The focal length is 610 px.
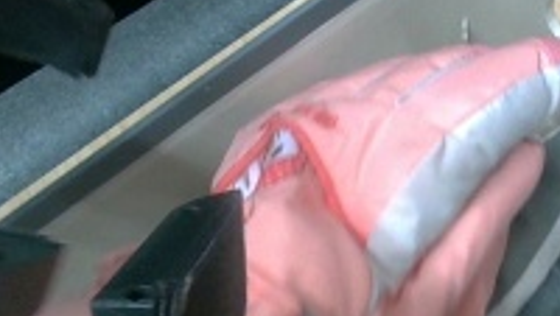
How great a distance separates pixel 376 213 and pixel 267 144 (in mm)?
42

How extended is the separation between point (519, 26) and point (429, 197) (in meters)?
0.139

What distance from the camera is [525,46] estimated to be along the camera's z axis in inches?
6.88

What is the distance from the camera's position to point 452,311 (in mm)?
156

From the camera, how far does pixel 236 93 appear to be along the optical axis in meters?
0.246

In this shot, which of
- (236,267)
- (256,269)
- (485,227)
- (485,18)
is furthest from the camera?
(485,18)

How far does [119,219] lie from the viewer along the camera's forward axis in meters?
0.247

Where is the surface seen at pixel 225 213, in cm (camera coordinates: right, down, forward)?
(-0.8, 0.8, 9.2)

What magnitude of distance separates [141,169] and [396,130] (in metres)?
0.115

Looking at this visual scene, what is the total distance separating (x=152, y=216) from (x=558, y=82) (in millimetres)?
162

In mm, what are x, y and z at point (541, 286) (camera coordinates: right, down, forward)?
(106, 52, 232)

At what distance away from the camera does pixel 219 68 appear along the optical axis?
9.71 inches

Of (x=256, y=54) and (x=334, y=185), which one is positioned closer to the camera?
(x=334, y=185)

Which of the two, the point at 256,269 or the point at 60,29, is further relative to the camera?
the point at 60,29

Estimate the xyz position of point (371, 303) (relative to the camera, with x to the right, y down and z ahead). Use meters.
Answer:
(0.021, 0.034, 0.140)

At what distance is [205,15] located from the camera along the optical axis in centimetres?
122.8

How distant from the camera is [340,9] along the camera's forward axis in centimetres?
24.9

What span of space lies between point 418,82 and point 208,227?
0.104 metres

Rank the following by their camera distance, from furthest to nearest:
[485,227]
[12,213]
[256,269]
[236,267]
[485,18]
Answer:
[485,18] > [12,213] > [485,227] > [256,269] > [236,267]

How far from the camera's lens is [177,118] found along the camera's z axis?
0.783 feet

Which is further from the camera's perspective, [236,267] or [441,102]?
[441,102]

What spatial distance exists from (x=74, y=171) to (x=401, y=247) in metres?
0.134

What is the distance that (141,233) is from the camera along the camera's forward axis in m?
0.254
